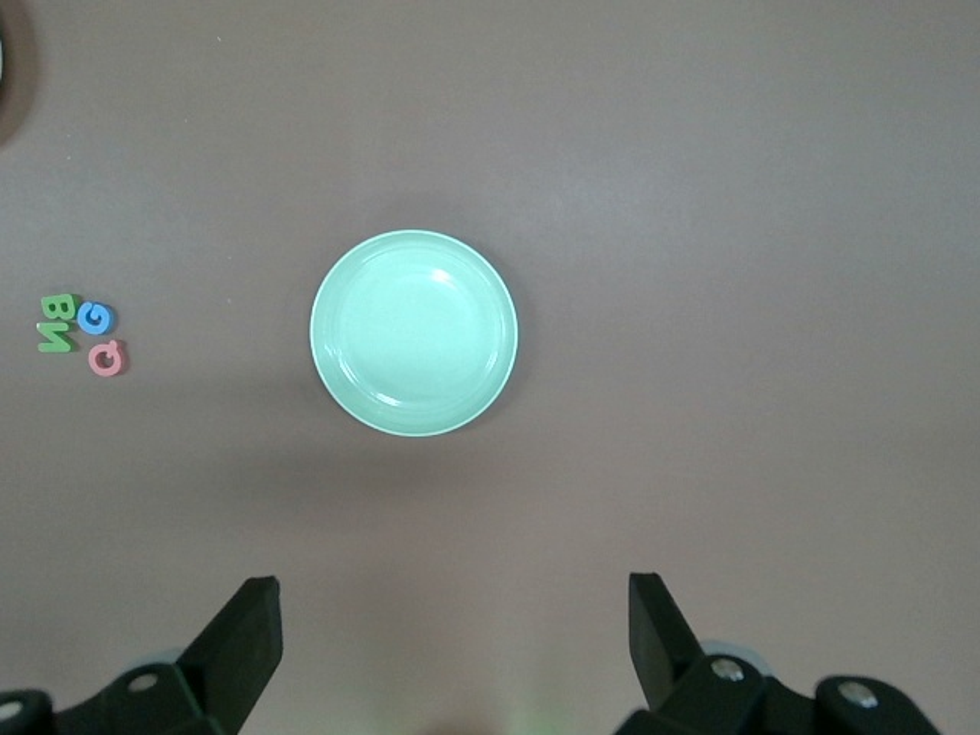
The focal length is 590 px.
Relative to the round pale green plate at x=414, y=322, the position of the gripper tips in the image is lower.
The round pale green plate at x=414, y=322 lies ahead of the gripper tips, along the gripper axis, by 432 millimeters.
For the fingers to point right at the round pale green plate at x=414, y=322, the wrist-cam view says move up.
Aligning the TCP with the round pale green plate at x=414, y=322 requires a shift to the left.
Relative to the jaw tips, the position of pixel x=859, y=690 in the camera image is lower.
